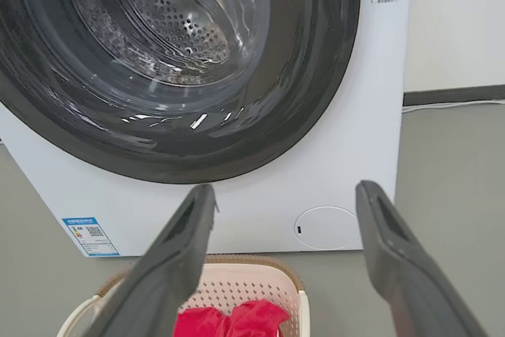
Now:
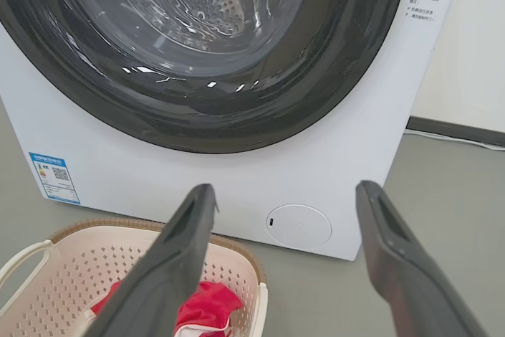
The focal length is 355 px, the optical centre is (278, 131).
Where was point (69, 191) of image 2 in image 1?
[107, 245]
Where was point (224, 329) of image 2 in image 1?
out of view
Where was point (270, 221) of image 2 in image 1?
[298, 229]
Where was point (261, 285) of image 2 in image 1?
[300, 292]
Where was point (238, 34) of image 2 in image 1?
[226, 58]
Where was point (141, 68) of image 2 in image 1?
[138, 116]
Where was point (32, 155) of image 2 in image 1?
[65, 221]
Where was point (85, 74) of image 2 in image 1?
[93, 134]
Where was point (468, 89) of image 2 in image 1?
[466, 52]
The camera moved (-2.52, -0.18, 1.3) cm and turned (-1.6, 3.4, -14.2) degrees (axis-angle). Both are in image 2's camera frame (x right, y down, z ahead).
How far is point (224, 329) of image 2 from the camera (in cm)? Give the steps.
Same point in image 1: out of view, so can't triangulate
Estimated depth ≈ 43.6 cm
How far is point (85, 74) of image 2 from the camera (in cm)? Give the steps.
Same point in image 1: (93, 134)
Lens distortion: small
Without the rotation = (93, 134) rotated by (1.6, -3.4, 14.2) degrees = (72, 74)
Shift in x = 72 - 85 = -13 px
Pixels from centre = 72 - 278 = -206 px
Depth = (focal length * move right - pixels from centre * move ahead) / shift = (355 * (-2.52) - (-206) * 1.3) / (-13) = (-894.6 - (-267.8)) / (-13) = -626.8 / (-13) = 48.2 cm
